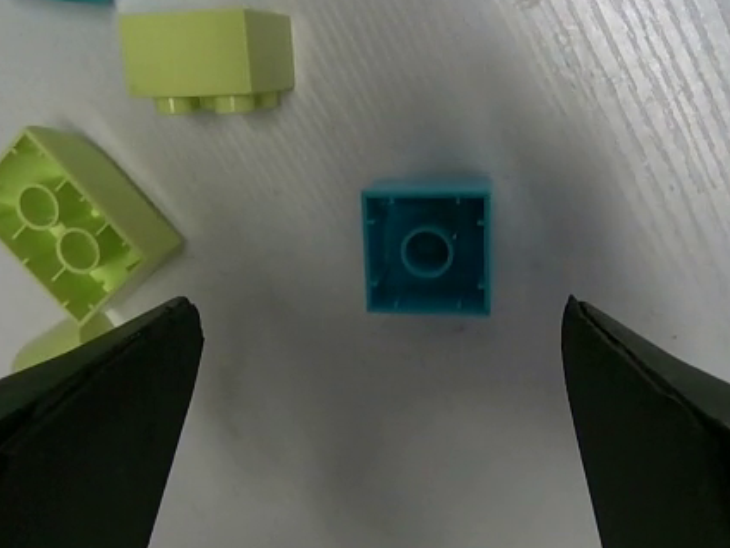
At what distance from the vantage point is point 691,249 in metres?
0.173

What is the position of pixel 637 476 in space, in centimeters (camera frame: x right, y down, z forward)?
(4.2, 3.1, 10.1)

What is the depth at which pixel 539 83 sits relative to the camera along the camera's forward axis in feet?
0.553

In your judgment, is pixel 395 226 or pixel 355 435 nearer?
pixel 395 226

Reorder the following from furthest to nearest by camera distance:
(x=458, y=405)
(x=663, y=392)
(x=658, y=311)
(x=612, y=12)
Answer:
(x=458, y=405) → (x=658, y=311) → (x=612, y=12) → (x=663, y=392)

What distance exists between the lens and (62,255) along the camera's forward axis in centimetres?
19.1

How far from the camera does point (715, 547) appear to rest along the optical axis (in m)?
0.076

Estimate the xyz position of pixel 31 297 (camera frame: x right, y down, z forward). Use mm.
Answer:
(-107, 7, 224)

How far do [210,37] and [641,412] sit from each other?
119mm

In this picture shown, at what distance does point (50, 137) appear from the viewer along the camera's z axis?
0.608ft

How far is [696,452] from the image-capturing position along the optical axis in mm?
81

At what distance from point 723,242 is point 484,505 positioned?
0.349 feet

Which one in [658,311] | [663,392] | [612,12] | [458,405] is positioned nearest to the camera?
[663,392]

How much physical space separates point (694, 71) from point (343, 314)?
0.115 meters

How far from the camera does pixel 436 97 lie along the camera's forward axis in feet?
0.576

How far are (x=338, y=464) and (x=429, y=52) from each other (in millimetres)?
129

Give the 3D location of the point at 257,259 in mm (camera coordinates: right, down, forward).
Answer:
(-32, -4, 202)

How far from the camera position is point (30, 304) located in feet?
0.738

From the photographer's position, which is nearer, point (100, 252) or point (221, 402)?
point (100, 252)

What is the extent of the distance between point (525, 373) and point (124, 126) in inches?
5.38

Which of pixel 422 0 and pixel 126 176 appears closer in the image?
pixel 422 0

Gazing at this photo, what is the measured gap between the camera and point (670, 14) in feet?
0.514

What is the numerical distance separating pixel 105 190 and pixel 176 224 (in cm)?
2.3
